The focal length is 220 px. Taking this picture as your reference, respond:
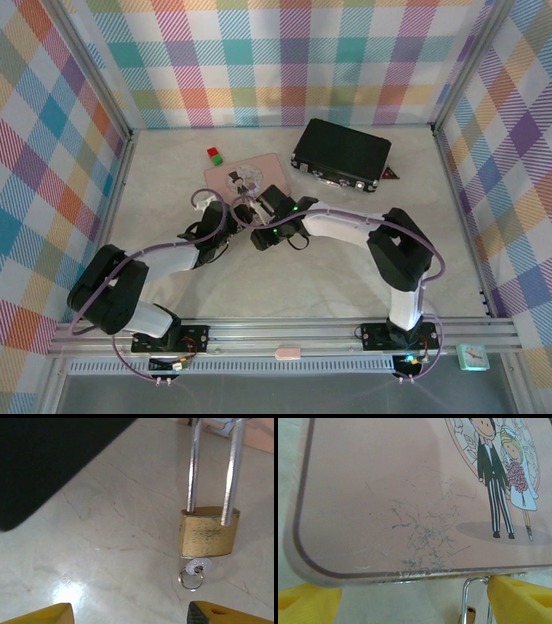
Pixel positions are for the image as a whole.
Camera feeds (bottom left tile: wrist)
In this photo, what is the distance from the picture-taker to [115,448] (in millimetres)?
149

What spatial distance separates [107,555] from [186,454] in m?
0.082

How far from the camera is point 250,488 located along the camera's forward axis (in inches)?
5.26

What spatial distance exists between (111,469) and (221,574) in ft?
0.317

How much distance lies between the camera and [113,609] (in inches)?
5.82

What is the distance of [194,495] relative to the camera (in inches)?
5.05

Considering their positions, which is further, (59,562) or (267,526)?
(59,562)

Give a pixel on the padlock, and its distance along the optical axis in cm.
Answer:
[208, 532], 12.1 cm

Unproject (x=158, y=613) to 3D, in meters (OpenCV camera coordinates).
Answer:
(0.014, 0.060, 0.142)

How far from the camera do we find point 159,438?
144mm

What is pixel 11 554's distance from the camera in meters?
0.164

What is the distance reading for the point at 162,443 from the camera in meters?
0.144

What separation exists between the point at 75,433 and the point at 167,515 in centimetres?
11.0

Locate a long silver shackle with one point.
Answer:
[215,455]

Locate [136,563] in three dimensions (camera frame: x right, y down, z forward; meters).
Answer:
(0.000, 0.028, 0.145)

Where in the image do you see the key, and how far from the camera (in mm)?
(202, 563), 137 mm

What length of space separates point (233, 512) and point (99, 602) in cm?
10.1

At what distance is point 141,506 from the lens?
0.477 feet

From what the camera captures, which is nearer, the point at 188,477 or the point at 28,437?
the point at 28,437
